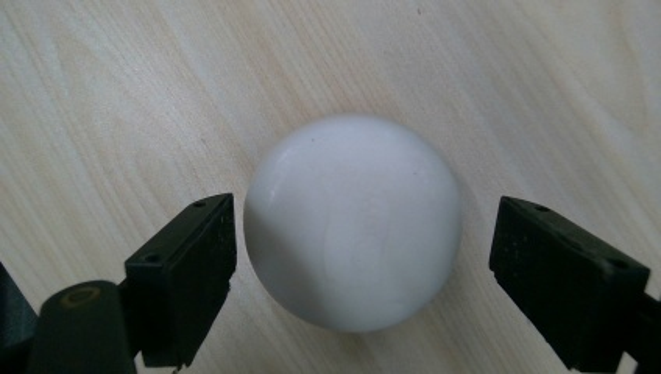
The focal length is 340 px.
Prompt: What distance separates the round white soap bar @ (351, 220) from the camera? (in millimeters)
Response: Approximately 94 mm.

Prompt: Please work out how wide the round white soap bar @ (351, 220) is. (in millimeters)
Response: Approximately 61 mm.

